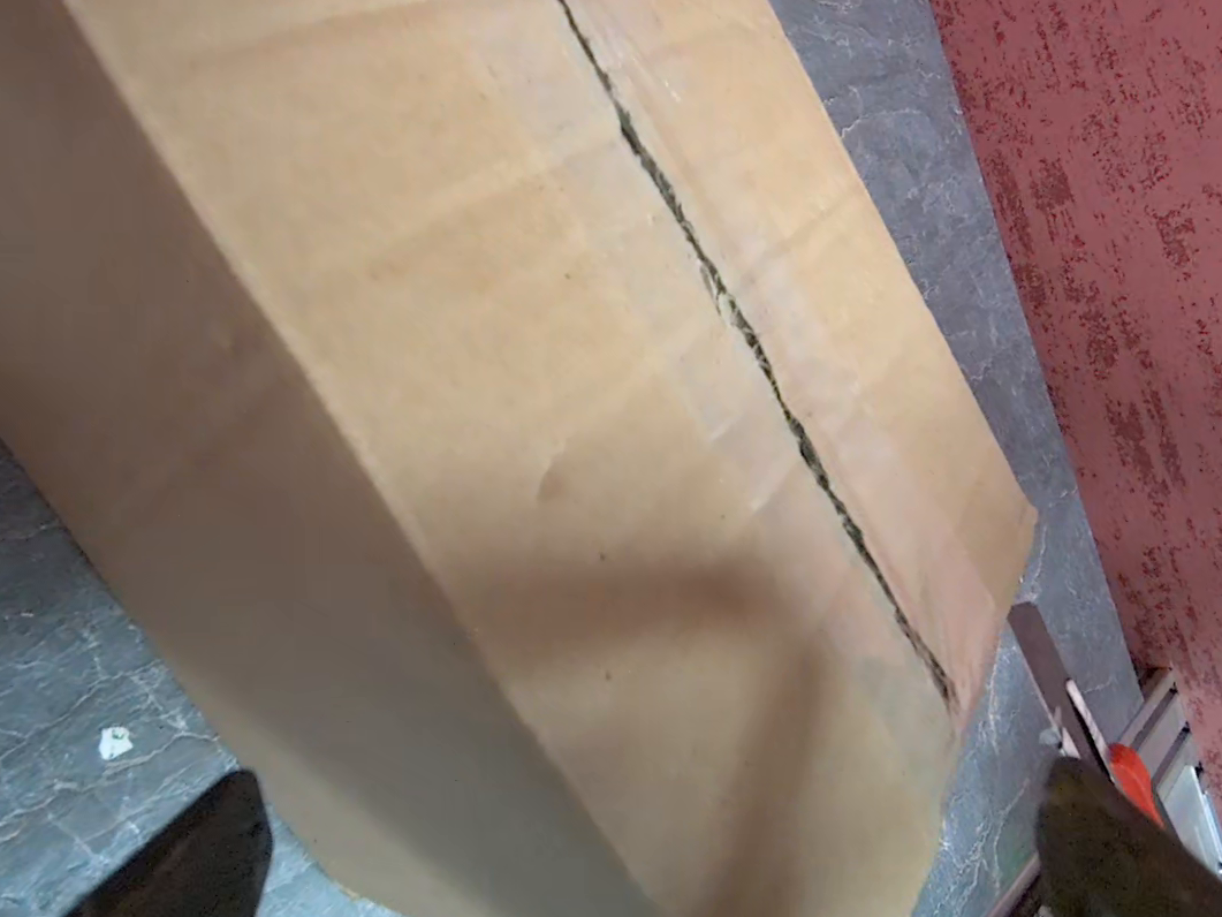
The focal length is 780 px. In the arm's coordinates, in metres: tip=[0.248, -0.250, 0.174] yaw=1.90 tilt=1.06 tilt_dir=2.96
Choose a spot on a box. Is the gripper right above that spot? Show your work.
Box: at (312, 130)
Spot straight below the gripper: (641, 813)
Offset right in the image: about -0.051 m
Offset up in the image: about 0.067 m
Image right, in the arm's axes = (cos(yaw), sin(yaw)) = (cos(1.90), sin(1.90)) = (-0.323, 0.946)
Image up, in the arm's axes = (-sin(yaw), cos(yaw)) = (-0.946, -0.323)
Move = offset right * image right + offset up * image up = -0.051 * (-0.323, 0.946) + 0.067 * (-0.946, -0.323) = (-0.047, -0.070) m
Goal = tip + move = (0.248, -0.250) + (-0.047, -0.070) = (0.201, -0.320) m
Length of the move = sqrt((-0.047)^2 + (-0.070)^2) = 0.084 m
Lined up (within 0.02 m)? 0.084 >= 0.02, so no
